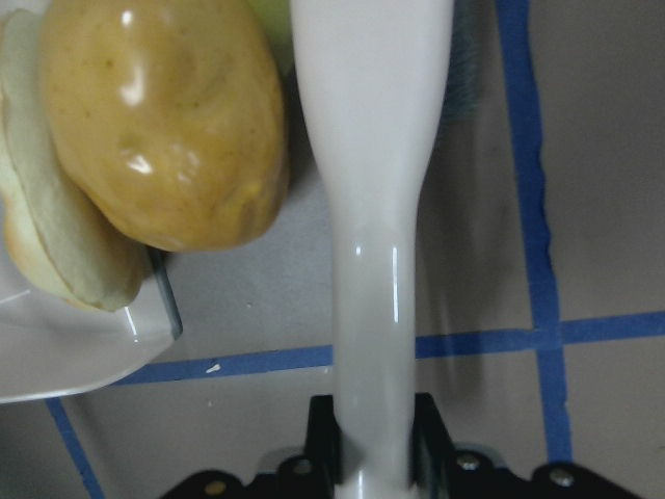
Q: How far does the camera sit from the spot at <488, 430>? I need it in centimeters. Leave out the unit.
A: 20.1
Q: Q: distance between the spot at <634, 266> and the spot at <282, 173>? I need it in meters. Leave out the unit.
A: 0.124
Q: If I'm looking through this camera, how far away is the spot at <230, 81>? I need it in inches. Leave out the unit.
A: 5.0
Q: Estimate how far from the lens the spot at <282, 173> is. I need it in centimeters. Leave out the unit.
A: 14.8
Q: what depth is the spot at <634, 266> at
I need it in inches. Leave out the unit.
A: 6.5
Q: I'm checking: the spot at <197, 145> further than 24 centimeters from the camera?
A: No
